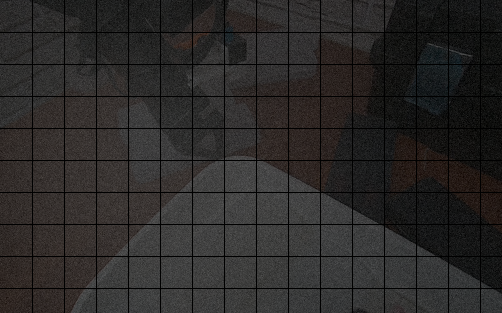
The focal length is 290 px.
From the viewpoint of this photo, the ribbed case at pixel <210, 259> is 296 mm away.
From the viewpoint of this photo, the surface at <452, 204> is 338 mm away.
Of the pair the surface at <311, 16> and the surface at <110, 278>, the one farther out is the surface at <311, 16>.
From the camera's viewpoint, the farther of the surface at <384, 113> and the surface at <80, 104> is the surface at <80, 104>.
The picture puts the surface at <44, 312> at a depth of 304 mm.
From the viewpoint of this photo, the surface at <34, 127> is 513 mm away.
